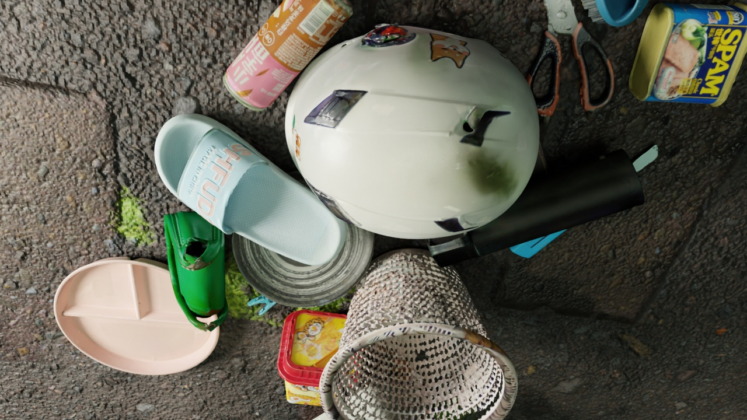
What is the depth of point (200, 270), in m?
0.63
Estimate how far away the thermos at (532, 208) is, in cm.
62.5
